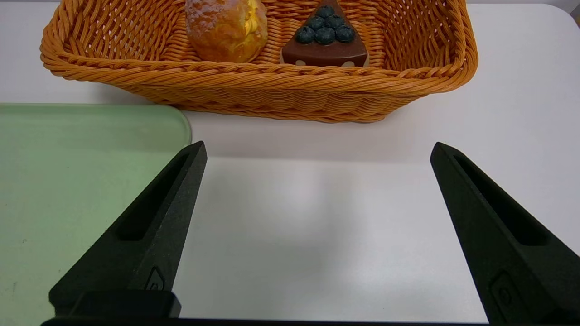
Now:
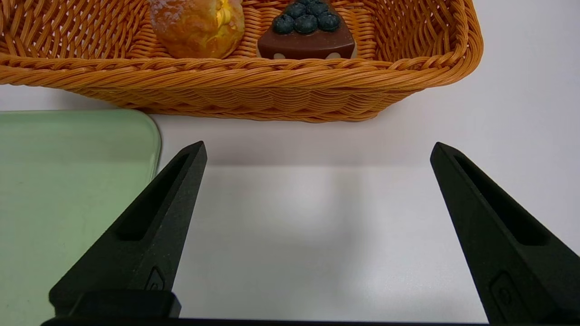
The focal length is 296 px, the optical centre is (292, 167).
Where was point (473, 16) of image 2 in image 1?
[471, 34]
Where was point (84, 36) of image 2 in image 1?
[127, 40]
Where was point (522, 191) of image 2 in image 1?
[512, 189]
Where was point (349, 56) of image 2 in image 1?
[362, 64]
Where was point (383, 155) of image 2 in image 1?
[389, 153]
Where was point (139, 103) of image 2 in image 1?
[174, 100]
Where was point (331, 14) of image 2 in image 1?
[347, 28]
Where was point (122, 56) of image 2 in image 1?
[157, 58]
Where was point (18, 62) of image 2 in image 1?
[84, 61]
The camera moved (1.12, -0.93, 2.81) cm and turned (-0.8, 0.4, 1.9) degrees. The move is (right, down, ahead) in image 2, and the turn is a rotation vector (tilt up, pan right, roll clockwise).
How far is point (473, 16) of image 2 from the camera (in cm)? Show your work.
Same point in image 1: (471, 34)
Lens distortion: small
Without the rotation = (471, 34) rotated by (0.8, -0.4, -1.9) degrees = (465, 24)
Shift in x = 465 − 473 = -8 px, too small to triangulate
Depth ≈ 16.6 cm
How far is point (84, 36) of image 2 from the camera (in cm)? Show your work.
Same point in image 1: (127, 40)
Lens distortion: small
Without the rotation = (127, 40) rotated by (0.8, -0.4, -1.9) degrees = (119, 40)
Shift in x = 119 − 84 = 35 px
Pixels from centre = 119 − 292 = -173 px
Depth = (focal length × move right − pixels from centre × move ahead) ÷ shift = (296 × 1.12 − (-173) × 2.81) ÷ 35 = (331.52 − (-486.13)) ÷ 35 = 817.65 ÷ 35 = 23.4 cm
